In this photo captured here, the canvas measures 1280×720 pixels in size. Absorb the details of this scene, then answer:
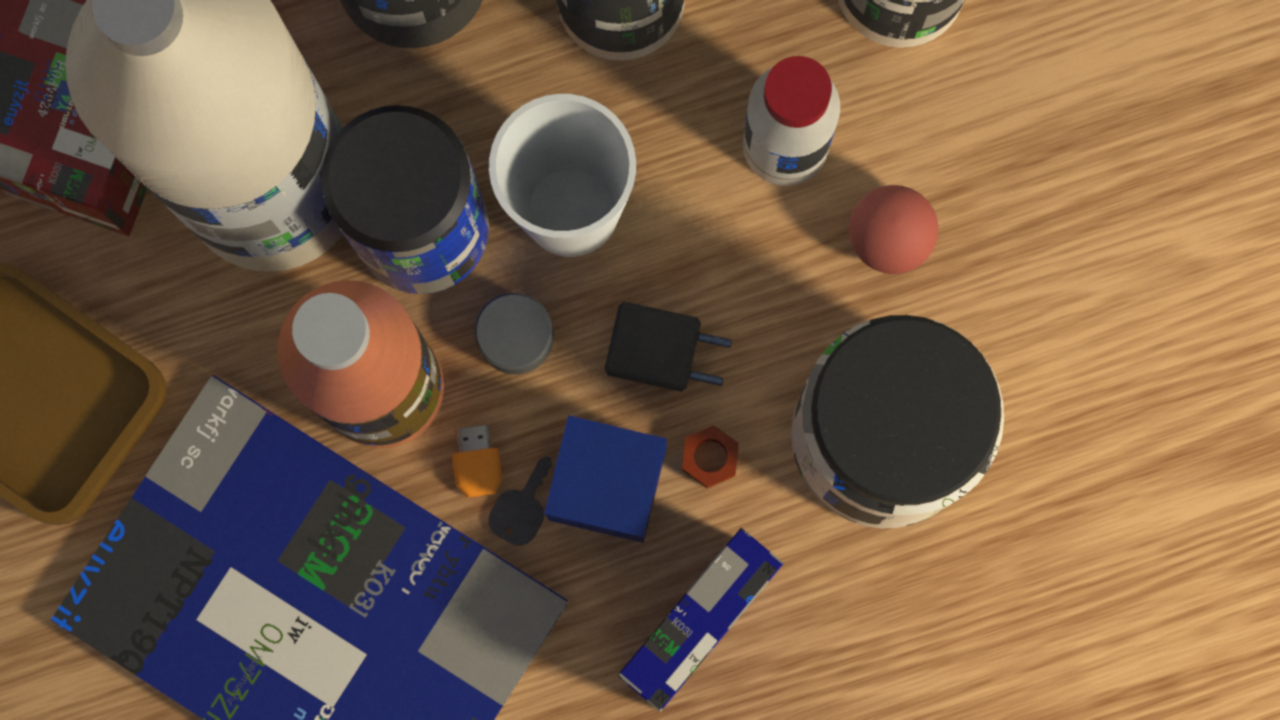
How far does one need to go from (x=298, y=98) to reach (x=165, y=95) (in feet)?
0.27

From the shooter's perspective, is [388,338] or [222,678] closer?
[388,338]

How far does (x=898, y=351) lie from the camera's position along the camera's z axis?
41.44 inches

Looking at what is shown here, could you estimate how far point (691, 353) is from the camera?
1156 mm

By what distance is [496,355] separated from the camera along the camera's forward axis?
3.768 ft

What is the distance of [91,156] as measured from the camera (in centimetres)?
111.3

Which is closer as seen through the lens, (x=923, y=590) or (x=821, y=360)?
(x=821, y=360)

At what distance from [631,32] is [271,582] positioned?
31.2cm

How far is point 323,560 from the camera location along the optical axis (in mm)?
1145

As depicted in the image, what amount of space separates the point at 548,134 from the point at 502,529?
19.0cm

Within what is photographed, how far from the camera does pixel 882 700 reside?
3.756ft

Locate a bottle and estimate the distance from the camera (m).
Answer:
[361, 364], 1.004 m

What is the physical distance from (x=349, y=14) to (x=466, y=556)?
0.891 ft

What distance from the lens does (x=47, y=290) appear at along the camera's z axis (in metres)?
1.16

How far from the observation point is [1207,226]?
117.5 cm

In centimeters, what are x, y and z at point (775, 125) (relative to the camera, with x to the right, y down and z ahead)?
(6.1, -10.6, 109.0)

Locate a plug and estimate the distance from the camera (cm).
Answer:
(657, 347), 115.5 cm

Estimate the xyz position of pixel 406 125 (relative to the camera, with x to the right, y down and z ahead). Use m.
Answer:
(-0.103, -0.103, 1.060)

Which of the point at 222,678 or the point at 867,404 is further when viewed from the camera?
the point at 222,678
